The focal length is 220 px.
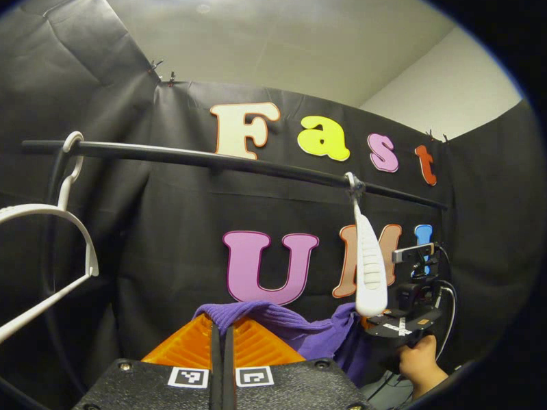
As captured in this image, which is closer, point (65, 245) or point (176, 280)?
point (65, 245)

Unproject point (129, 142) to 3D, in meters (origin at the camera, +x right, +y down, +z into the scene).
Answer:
(-0.409, -0.215, 0.515)

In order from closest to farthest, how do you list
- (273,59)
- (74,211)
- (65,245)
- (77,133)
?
(77,133) < (65,245) < (74,211) < (273,59)

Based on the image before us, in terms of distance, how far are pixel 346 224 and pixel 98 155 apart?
2.339 feet

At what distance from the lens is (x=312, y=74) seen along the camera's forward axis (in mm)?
1733

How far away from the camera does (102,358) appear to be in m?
0.325

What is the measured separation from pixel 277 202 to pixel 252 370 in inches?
24.53

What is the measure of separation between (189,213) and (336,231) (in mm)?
473

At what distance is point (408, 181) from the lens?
35.39 inches

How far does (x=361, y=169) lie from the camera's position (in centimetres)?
82.7

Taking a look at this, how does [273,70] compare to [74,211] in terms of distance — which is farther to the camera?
[273,70]

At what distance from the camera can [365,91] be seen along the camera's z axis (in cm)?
189.9

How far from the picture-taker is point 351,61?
1.514 m

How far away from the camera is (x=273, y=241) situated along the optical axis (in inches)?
25.57

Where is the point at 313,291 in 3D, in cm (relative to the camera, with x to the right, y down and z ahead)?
(14.0, 30.9, 65.0)

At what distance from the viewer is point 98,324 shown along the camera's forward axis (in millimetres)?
371

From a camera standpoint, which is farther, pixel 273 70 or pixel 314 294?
pixel 273 70

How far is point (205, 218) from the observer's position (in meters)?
0.616

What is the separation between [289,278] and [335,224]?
9.82 inches

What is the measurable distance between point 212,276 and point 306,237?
313mm

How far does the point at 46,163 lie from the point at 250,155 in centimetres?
59.1

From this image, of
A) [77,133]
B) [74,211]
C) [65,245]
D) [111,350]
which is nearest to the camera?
[77,133]

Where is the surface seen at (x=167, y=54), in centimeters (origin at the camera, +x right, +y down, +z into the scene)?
(-79.4, -149.5, 128.7)
